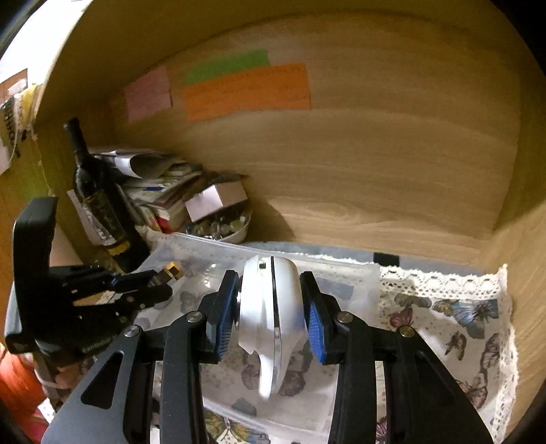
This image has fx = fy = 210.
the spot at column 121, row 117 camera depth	35.0cm
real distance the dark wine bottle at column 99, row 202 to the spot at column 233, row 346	27.8cm
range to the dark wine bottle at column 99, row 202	24.4cm
